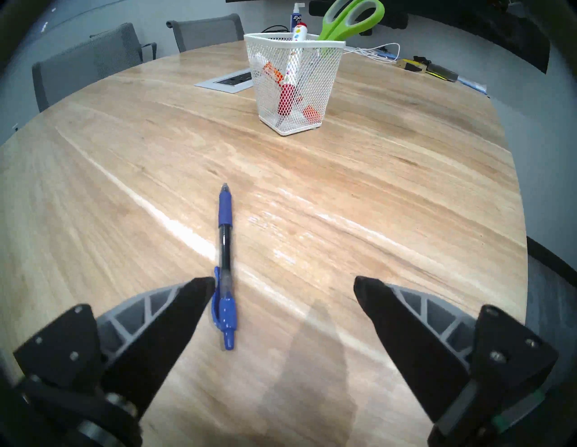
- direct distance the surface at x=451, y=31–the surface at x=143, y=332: 133.6 cm.
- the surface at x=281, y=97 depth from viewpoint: 24.4 cm.
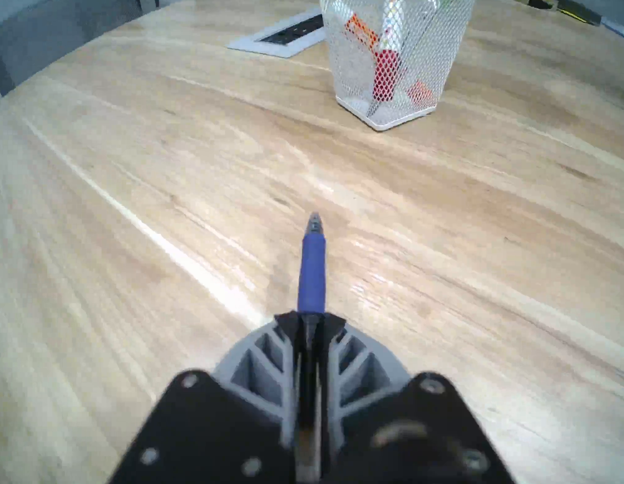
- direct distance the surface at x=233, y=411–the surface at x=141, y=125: 31.4 cm.
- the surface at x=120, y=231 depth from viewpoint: 20.2 cm.
